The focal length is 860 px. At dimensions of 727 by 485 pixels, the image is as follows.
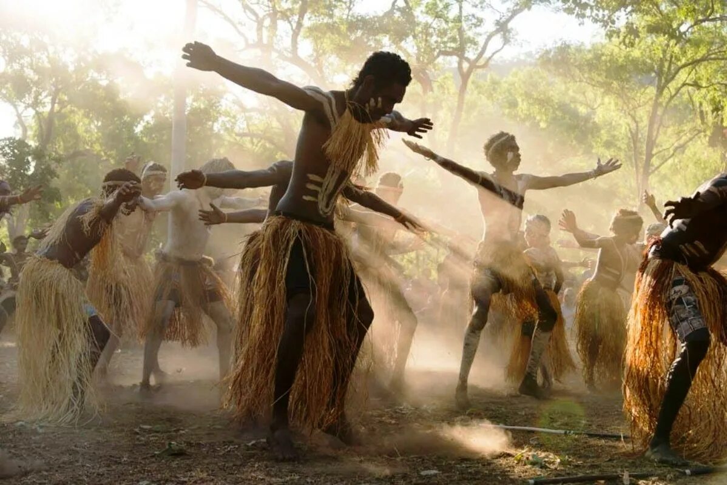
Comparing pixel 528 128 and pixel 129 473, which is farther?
pixel 528 128

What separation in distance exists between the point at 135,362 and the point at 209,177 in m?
5.08

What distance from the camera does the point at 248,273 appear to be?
4637 millimetres

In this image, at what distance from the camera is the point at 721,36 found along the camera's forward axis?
18.8m

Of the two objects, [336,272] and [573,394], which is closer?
[336,272]

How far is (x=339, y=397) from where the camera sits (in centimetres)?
452

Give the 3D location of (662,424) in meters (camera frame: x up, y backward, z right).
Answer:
(-0.88, -4.19, 1.45)

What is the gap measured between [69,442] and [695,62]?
16.2m

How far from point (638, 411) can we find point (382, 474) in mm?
1505

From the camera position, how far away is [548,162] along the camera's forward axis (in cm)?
3747

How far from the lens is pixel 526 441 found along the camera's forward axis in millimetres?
4770

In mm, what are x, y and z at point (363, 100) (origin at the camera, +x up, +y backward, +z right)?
(720, -4355, 2)

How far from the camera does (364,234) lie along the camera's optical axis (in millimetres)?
6816

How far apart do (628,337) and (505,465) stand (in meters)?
1.11

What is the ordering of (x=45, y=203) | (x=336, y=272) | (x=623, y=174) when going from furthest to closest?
1. (x=623, y=174)
2. (x=45, y=203)
3. (x=336, y=272)

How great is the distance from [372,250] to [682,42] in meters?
13.4

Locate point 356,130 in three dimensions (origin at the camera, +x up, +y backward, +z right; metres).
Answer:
(0.56, -4.29, -0.03)

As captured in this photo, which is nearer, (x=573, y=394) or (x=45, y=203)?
(x=573, y=394)

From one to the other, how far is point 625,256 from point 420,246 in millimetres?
2041

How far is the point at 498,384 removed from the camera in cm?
758

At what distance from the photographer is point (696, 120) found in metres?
23.8

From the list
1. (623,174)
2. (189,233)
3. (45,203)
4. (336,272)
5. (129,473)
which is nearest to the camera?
(129,473)

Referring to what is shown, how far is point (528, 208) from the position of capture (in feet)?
95.7
